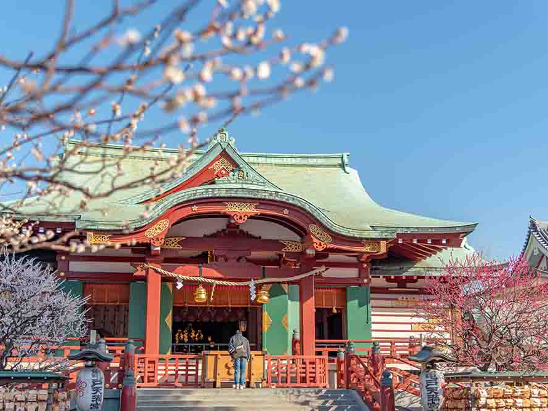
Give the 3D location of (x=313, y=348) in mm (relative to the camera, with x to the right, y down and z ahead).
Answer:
(1018, 3643, 17257)

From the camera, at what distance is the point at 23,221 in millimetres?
10427

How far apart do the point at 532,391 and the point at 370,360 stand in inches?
137

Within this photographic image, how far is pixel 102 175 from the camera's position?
5.52 meters

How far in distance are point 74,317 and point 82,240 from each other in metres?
2.50

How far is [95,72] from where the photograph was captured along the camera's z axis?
3989 mm

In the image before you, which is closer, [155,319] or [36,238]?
[36,238]

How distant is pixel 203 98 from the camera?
4.29 meters

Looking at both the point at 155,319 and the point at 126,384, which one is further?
the point at 155,319

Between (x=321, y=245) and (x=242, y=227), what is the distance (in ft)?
7.57

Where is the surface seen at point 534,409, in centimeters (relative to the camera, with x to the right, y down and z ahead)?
(513, 402, 1339)

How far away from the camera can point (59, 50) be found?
4120mm

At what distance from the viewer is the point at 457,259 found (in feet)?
66.2

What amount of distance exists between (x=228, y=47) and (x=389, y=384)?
10.5 metres

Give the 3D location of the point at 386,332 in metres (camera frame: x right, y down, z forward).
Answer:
(3.52, 3.97, 21.18)

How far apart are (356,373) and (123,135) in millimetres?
11286

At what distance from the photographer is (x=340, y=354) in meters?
16.3

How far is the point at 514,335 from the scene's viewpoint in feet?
54.7

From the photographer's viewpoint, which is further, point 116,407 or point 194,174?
point 194,174

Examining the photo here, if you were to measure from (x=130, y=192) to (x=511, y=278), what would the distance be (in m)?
12.3

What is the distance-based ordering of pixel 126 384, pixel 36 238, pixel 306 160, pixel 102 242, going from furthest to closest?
pixel 306 160 > pixel 102 242 > pixel 126 384 > pixel 36 238

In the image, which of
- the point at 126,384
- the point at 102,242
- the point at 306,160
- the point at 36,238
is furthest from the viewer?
the point at 306,160

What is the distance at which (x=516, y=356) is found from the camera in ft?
50.9
